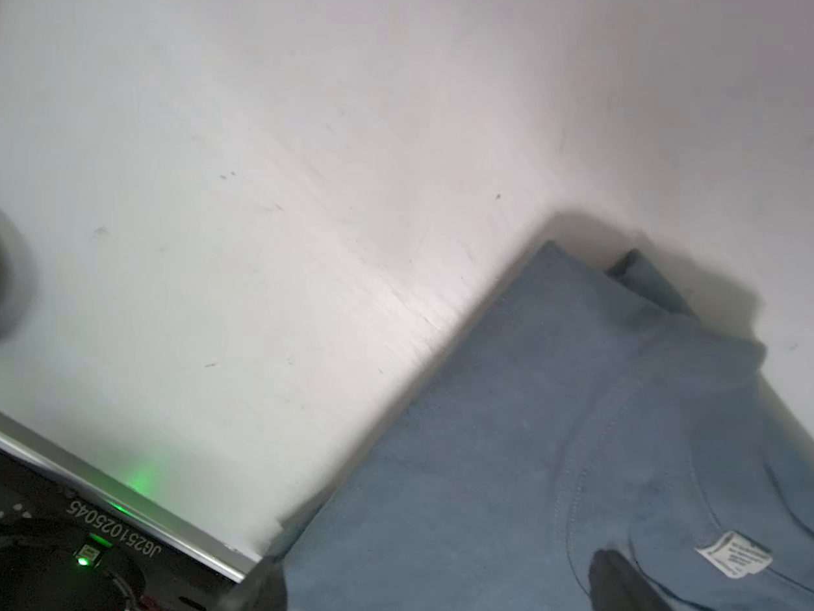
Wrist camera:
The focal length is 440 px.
(1) Relative to where the hand is now, is the white label @ (734, 554) left or right?
Solution: right
(2) How far does the arm still need to advance before the fingertips are even with the white label @ (734, 554)? A rough figure will do.
Solution: 0.05 m
